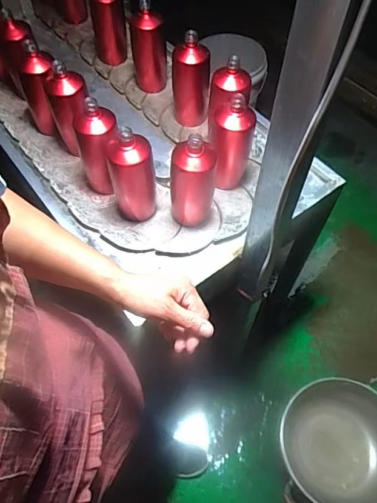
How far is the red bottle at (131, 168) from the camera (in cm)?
79.1
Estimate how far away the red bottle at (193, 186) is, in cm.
79.6
